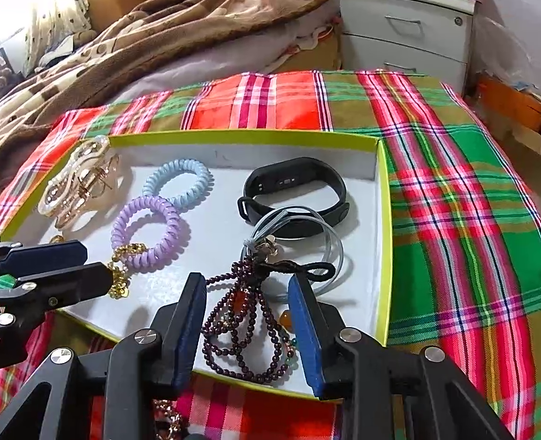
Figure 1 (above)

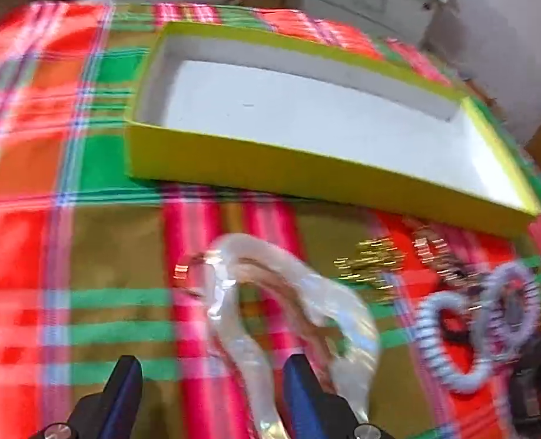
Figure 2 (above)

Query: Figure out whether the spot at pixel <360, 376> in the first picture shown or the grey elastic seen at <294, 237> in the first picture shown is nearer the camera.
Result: Between the spot at pixel <360, 376> in the first picture shown and the grey elastic seen at <294, 237> in the first picture shown, the nearer to the camera turns out to be the spot at pixel <360, 376> in the first picture shown.
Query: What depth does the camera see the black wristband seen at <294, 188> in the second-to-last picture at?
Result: The estimated depth of the black wristband seen at <294, 188> in the second-to-last picture from the camera is 193 mm.
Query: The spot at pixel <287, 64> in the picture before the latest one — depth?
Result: In camera coordinates, the spot at pixel <287, 64> in the picture before the latest one has a depth of 679 mm.
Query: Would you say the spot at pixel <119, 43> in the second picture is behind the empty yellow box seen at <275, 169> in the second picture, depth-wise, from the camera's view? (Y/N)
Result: Y
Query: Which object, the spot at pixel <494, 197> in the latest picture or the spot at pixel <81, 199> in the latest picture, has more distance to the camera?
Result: In terms of distance to the camera, between the spot at pixel <494, 197> in the latest picture and the spot at pixel <81, 199> in the latest picture the larger belongs to the spot at pixel <494, 197> in the latest picture.
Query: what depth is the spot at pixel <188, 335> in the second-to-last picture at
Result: The spot at pixel <188, 335> in the second-to-last picture is at a depth of 83 mm.
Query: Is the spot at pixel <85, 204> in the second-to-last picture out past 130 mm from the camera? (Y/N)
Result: Y
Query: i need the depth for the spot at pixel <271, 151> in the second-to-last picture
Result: The camera sees the spot at pixel <271, 151> in the second-to-last picture at a depth of 198 mm.
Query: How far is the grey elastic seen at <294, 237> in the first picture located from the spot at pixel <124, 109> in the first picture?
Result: Measured in 3D, the distance from the grey elastic seen at <294, 237> in the first picture to the spot at pixel <124, 109> in the first picture is 309 mm.
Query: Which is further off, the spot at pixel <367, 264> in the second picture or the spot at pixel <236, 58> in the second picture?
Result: Comparing how far the spot at pixel <367, 264> in the second picture and the spot at pixel <236, 58> in the second picture are from the camera, the farther is the spot at pixel <236, 58> in the second picture.
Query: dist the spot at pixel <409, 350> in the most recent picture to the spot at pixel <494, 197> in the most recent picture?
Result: The real-world distance between the spot at pixel <409, 350> in the most recent picture and the spot at pixel <494, 197> in the most recent picture is approximately 181 mm.
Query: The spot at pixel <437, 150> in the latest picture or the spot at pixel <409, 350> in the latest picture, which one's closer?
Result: Of the spot at pixel <409, 350> in the latest picture and the spot at pixel <437, 150> in the latest picture, the shallower in depth is the spot at pixel <409, 350> in the latest picture.
